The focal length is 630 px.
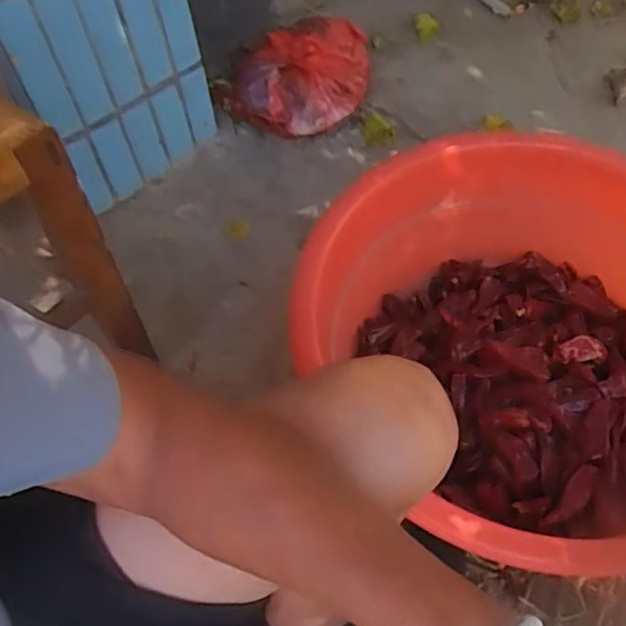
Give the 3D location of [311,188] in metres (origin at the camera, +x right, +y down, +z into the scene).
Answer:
(0.004, -0.212, 1.103)

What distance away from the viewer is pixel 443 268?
3.026 feet

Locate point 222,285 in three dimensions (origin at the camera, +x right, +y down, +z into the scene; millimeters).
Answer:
(-131, -40, 987)

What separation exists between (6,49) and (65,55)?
0.065 metres

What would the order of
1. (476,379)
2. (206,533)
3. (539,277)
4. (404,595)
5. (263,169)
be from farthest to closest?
1. (263,169)
2. (539,277)
3. (476,379)
4. (206,533)
5. (404,595)

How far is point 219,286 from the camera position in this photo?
3.244 ft

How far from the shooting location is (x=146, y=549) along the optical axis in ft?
1.256

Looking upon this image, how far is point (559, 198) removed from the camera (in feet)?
2.798

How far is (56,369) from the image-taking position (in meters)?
0.285

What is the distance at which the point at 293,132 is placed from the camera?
1117 mm

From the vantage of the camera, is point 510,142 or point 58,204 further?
point 510,142

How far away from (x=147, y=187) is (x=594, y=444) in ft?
2.622

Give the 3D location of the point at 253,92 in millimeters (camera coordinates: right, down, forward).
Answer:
(-92, -370, 1110)

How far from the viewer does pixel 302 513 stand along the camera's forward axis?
274 millimetres

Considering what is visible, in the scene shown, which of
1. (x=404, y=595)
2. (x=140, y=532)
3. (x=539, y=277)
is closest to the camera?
(x=404, y=595)

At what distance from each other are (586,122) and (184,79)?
70.3 centimetres

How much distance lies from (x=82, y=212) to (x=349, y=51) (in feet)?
2.167

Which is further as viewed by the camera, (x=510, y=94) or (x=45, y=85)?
(x=510, y=94)

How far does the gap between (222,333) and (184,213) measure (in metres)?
0.221

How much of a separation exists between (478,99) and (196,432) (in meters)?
1.050

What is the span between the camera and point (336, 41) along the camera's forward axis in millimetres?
1128

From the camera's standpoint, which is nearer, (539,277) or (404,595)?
(404,595)

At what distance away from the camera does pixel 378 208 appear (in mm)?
824
